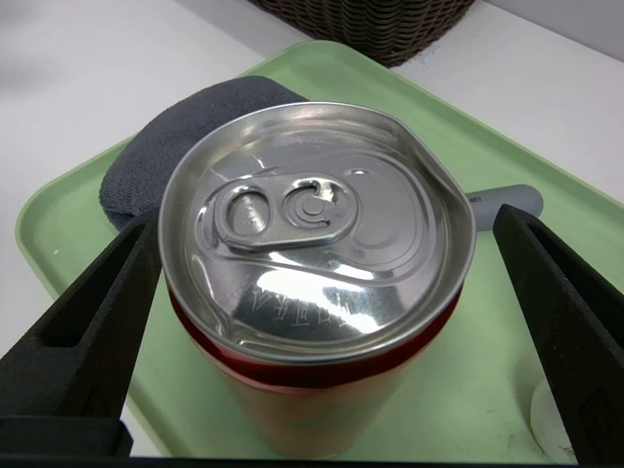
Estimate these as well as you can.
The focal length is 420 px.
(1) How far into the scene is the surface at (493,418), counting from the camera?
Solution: roughly 0.195 metres
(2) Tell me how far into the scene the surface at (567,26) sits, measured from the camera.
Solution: roughly 0.372 metres
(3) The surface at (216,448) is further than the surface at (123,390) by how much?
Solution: roughly 0.100 metres
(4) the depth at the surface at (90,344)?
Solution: roughly 0.071 metres
